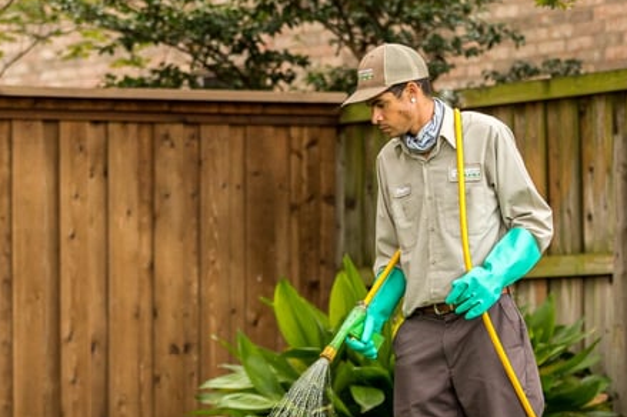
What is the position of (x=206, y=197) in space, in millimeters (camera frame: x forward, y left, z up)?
(14431, 604, 61)

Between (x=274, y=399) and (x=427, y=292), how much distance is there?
12.6 feet

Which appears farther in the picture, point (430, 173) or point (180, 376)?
point (180, 376)

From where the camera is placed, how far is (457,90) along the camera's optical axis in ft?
46.1

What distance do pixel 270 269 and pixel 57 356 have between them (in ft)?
4.87

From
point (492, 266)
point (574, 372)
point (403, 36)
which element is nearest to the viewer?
point (492, 266)

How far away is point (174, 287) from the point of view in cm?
1429

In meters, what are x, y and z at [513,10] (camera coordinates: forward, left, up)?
(21.89, -1.70, 1.68)

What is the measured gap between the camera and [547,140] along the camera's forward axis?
522 inches

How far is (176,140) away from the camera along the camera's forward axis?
14.3 m

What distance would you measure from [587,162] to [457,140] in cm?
425

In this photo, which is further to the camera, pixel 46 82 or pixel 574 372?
pixel 46 82

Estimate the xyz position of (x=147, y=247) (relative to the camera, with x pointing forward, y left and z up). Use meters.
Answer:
(14.19, 0.92, -0.22)

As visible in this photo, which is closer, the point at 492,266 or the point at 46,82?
the point at 492,266

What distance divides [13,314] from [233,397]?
5.79ft

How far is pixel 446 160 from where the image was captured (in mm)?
8854

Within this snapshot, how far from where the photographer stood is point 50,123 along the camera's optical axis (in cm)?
1394

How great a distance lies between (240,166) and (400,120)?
5.82 metres

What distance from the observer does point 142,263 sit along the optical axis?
14.2 meters

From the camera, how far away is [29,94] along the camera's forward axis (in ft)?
45.1

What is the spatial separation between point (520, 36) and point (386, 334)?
28.0 feet

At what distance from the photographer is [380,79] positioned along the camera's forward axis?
28.6ft

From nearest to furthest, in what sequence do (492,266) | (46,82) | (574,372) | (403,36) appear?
(492,266), (574,372), (403,36), (46,82)
